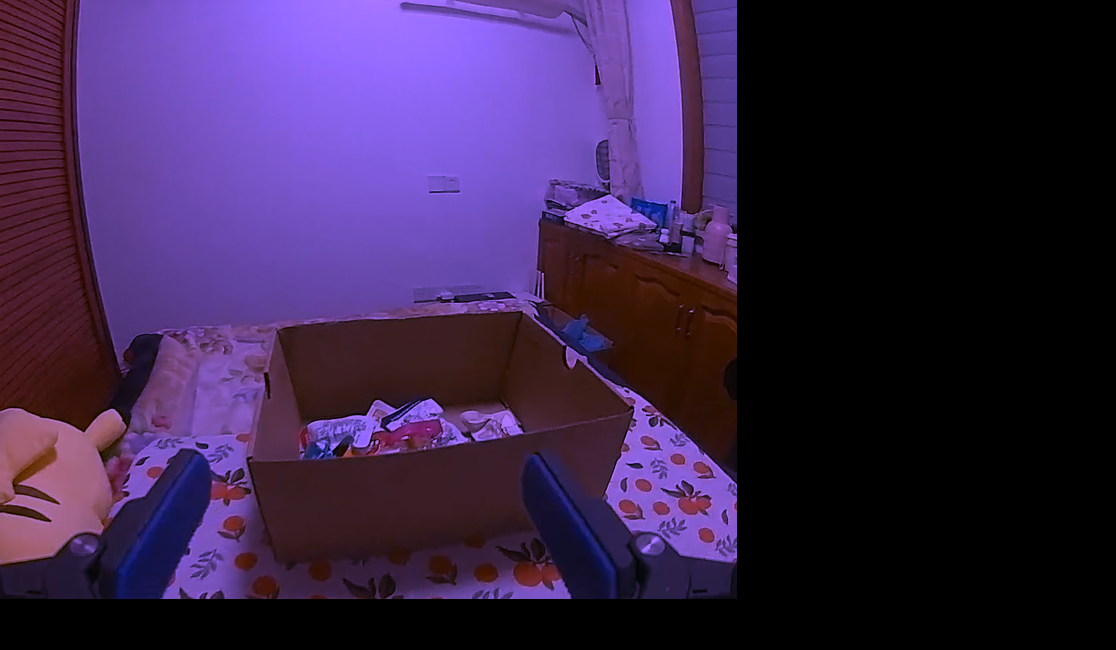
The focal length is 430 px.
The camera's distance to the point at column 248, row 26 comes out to 1.77 m.
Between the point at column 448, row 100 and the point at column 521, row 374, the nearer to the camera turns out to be the point at column 521, row 374.
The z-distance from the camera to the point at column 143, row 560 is 0.07 m.
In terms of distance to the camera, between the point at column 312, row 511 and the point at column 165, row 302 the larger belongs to the point at column 165, row 302.
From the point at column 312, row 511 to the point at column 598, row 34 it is 2.48 m.
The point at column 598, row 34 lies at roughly 1.72 m from the camera.
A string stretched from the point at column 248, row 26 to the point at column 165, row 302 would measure 1.51 m.
